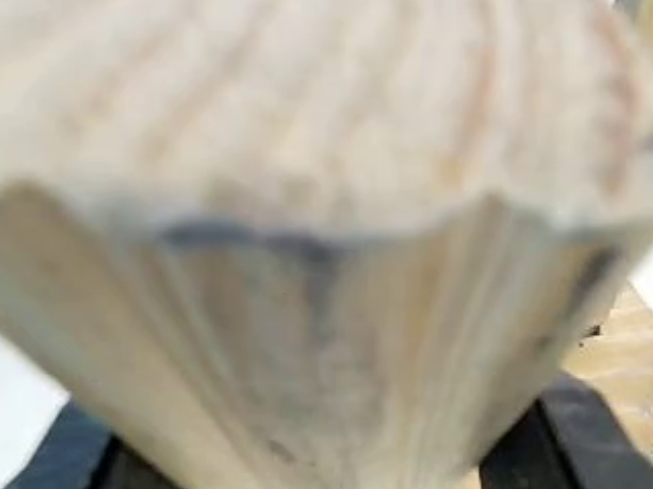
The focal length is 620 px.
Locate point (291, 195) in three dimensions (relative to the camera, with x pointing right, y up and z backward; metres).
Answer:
(-0.003, 0.004, -0.048)

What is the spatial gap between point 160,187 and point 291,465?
35mm

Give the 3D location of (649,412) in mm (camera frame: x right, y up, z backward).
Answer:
(136, -70, -250)

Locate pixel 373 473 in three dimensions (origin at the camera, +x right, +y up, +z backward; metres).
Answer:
(0.005, -0.026, -0.069)

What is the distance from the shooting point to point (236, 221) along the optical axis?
0.046 metres

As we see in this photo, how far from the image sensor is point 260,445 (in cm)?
6.3

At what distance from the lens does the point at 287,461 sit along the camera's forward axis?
65 mm

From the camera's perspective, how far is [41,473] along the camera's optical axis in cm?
6.6

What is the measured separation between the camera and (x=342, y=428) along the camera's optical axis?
0.199ft

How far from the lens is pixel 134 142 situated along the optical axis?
48mm

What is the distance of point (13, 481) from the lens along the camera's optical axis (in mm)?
66

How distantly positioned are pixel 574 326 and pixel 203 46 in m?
0.041

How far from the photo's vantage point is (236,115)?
0.164 feet

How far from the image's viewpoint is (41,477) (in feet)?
0.214

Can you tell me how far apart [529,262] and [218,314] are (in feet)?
0.084
